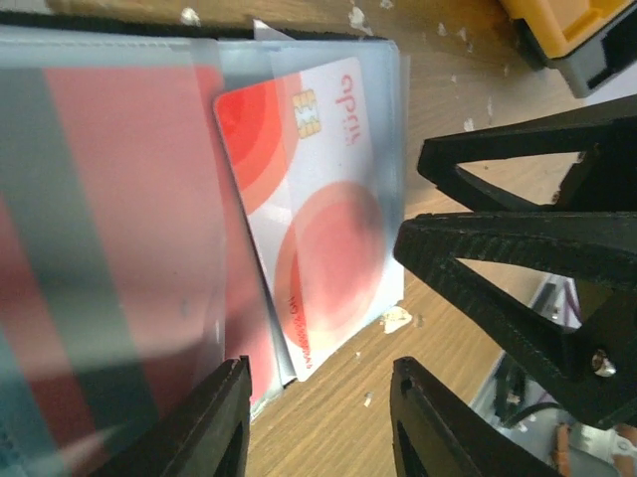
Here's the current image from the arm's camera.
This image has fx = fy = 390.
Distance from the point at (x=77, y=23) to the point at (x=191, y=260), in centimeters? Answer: About 5.1 centimeters.
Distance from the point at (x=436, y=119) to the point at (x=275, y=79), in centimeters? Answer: About 11.5 centimeters.
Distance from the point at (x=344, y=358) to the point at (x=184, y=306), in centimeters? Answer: About 8.3 centimeters.
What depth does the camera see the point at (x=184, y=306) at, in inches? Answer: About 3.6 inches.
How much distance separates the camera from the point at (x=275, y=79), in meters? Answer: About 0.096 meters.
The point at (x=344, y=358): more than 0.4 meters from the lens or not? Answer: No.
